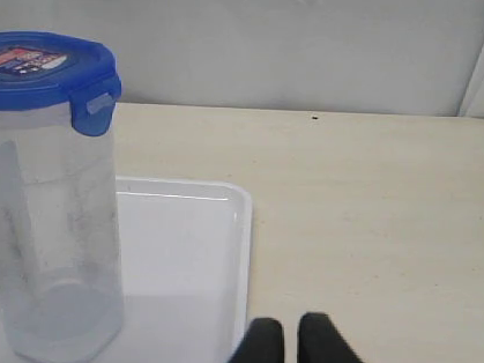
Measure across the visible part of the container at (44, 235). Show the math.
Actual span ~ 18.5 cm
Opposite edges: (15, 31), (22, 357)
Apparent span = sqrt((22 - 15)**2 + (357 - 31)**2) = 326 px
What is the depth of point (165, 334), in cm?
37.7
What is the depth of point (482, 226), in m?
0.511
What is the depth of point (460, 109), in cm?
68.1
